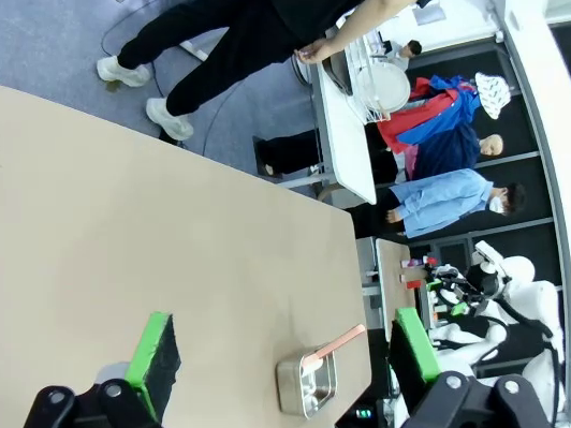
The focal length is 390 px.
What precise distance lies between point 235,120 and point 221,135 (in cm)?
22.1

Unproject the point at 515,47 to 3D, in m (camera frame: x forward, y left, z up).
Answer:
(4.084, -2.968, 2.127)

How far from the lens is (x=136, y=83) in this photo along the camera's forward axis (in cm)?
157.0

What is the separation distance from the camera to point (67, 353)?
0.328 metres

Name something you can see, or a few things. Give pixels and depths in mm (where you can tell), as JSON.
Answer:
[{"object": "bare tabletop", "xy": [130, 239], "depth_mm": 440}, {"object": "pan", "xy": [308, 384]}]

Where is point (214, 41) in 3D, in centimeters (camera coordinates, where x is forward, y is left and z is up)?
(228.8, 45.1, 109.9)

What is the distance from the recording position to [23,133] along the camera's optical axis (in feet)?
1.054

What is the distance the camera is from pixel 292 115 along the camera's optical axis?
3.293 m

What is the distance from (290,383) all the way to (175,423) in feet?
0.908

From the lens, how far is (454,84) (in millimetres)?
2071

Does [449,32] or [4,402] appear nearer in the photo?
[4,402]

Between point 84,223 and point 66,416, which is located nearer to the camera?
point 66,416

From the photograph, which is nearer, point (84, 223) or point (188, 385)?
point (84, 223)

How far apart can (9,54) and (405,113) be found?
1.873 meters

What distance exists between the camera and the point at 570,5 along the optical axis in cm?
371.4

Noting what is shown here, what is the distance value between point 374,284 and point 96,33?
196.8cm

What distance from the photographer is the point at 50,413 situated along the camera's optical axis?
0.257ft

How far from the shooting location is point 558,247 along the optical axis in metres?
3.985
